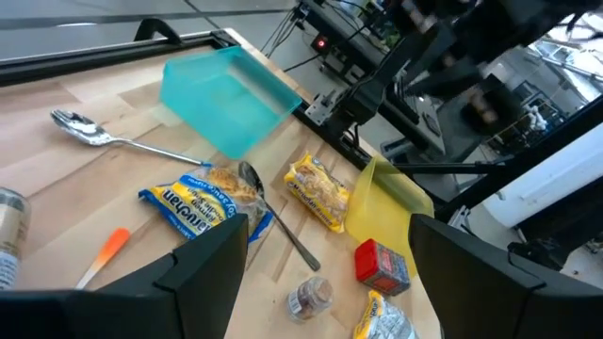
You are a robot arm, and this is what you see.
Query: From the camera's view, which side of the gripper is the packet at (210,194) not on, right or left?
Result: right
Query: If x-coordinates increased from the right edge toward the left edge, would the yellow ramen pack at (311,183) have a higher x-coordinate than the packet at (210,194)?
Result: no
